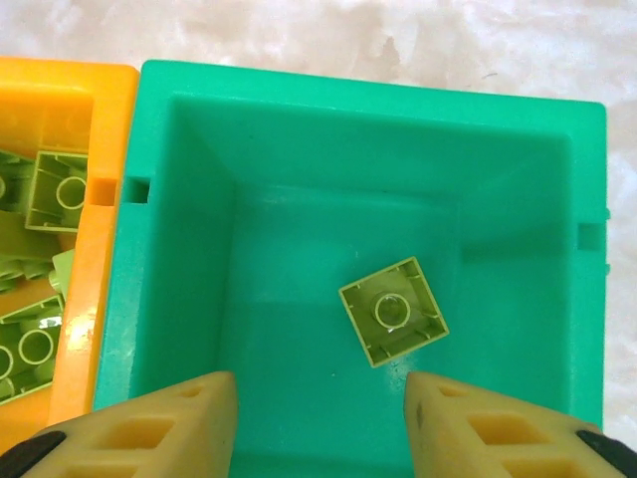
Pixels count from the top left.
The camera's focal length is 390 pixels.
(1) In this image, how far are the gripper's fingertips from the lime green plastic brick located at (x=16, y=168)? [mm] A rough figure will do. Answer in JSON.
Solution: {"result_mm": 165}
(2) Am I, at my fingertips, closer than 34 mm to the lime green lego located at (x=392, y=309)? Answer in JSON.
Solution: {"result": false}
